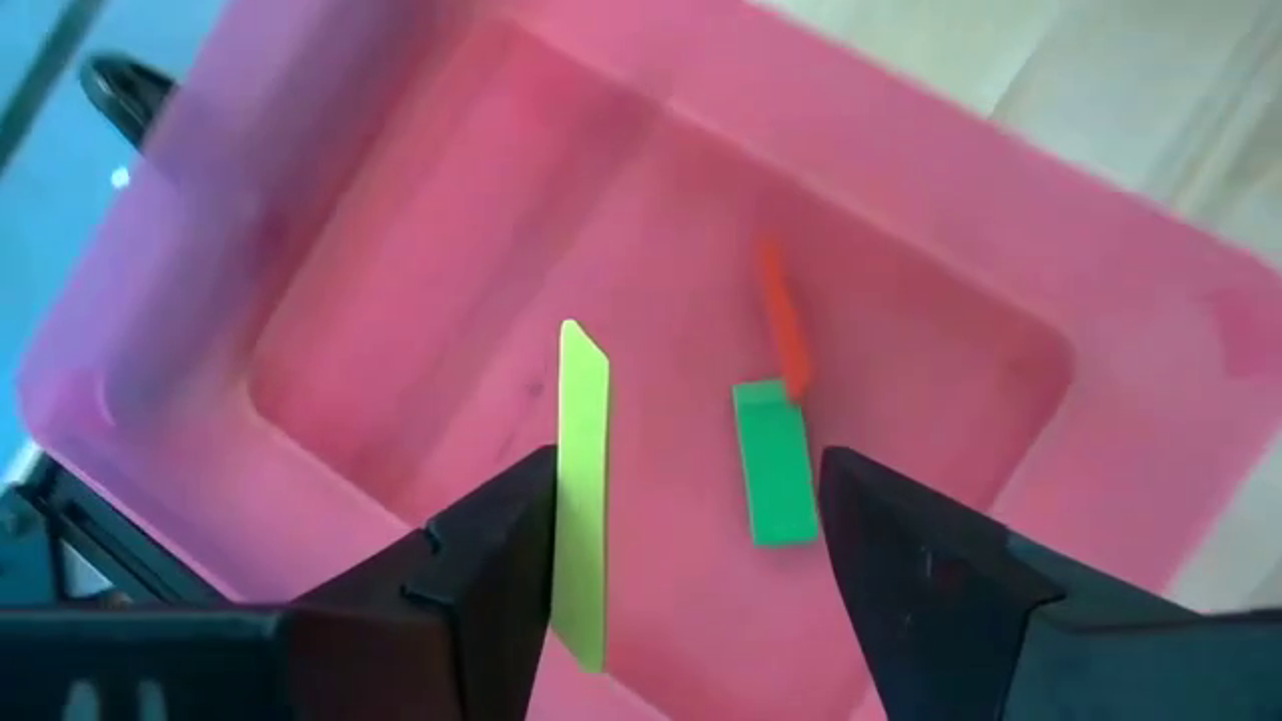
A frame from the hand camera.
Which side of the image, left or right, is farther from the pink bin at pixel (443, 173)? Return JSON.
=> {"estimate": "right"}
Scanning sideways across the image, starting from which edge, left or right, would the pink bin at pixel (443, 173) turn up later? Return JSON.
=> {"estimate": "right"}
